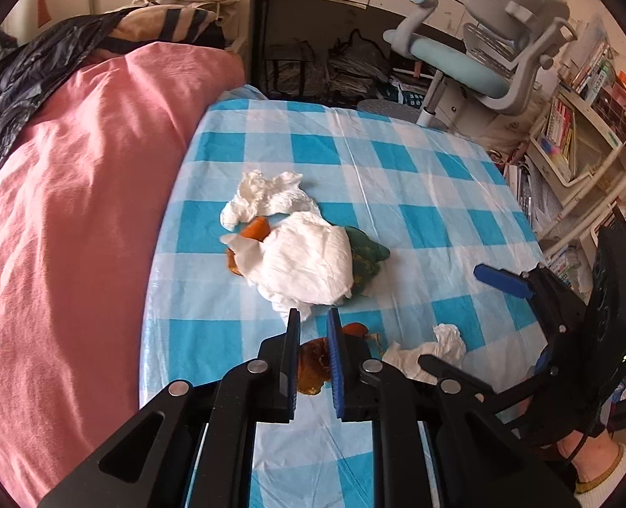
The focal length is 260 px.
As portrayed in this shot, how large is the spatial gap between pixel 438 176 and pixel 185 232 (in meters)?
0.312

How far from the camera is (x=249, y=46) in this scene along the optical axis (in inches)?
28.47

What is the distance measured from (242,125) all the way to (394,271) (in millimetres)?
248

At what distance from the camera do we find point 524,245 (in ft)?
0.905

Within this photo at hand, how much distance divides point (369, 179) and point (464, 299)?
164 millimetres

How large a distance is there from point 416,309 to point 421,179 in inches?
6.95

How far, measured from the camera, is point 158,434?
43 millimetres

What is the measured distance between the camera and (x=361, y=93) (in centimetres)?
111.5

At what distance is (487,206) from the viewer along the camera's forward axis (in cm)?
29.9

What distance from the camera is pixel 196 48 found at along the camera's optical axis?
0.315 metres

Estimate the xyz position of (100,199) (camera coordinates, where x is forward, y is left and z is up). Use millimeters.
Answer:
(164, 187, 48)

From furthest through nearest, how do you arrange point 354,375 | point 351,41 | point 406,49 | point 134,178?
point 351,41, point 406,49, point 134,178, point 354,375

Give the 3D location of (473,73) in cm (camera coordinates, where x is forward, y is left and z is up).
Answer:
(42.2, -40.0, 44.4)

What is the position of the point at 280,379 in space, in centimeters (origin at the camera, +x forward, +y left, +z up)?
(7.2, 1.0, -3.9)

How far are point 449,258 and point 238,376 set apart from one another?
0.787ft

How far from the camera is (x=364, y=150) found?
30.1 cm

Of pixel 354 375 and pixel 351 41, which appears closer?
pixel 354 375

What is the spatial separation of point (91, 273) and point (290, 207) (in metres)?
0.181

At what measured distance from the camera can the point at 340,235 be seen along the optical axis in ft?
0.593

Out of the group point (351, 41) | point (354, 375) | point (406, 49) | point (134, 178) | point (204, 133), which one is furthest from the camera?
point (351, 41)

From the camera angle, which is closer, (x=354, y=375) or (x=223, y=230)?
(x=354, y=375)

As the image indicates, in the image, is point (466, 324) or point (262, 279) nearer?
point (262, 279)

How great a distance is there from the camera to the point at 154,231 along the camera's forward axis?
20.1 cm
